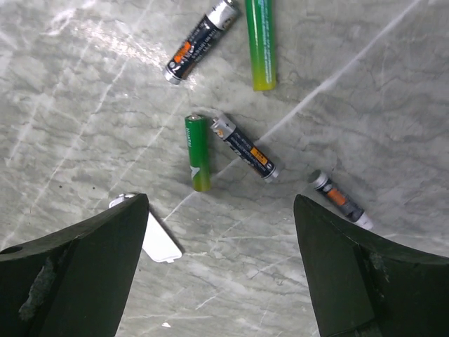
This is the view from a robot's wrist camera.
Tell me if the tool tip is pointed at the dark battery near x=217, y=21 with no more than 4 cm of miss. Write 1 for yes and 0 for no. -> 0
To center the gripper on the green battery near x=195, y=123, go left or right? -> Going by the photo, left.
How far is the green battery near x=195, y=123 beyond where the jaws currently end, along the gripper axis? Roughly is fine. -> It's 2 cm.
